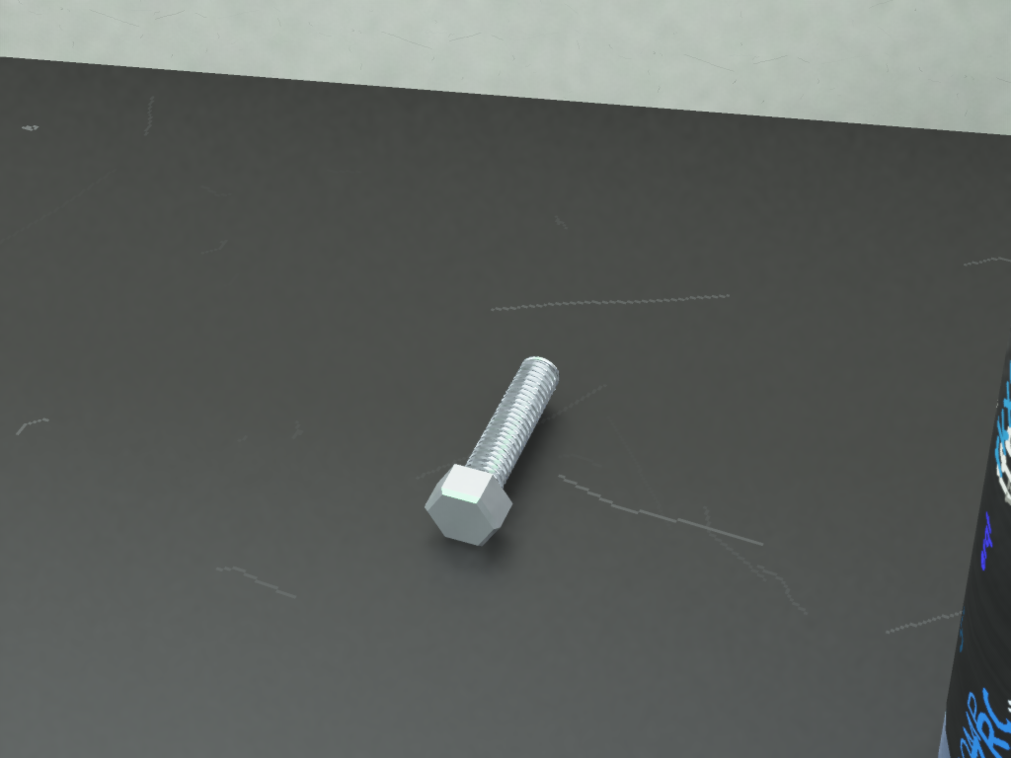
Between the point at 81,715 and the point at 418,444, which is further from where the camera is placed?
the point at 418,444

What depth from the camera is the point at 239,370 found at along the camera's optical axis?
0.453m

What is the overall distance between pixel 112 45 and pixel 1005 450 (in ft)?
0.882

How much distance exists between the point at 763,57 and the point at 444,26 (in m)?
0.068

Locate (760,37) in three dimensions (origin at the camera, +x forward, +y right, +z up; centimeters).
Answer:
(49.3, 5.3, 7.1)

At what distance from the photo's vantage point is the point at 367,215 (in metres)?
0.486

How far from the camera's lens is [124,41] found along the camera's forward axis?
52.0 cm

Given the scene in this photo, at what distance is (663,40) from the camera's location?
49.8cm

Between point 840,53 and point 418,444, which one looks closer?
point 418,444

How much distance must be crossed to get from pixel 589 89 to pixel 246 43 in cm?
7.6

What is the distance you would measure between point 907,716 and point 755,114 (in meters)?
0.163

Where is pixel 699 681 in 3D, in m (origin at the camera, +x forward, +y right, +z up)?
(0.396, 0.032, -0.051)

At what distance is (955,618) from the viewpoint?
1.327 ft

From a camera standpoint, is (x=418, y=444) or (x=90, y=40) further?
(x=90, y=40)

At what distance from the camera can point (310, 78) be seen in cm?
51.9

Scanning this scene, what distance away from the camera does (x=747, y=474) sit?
43.0 centimetres

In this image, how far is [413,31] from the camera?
1.660 feet
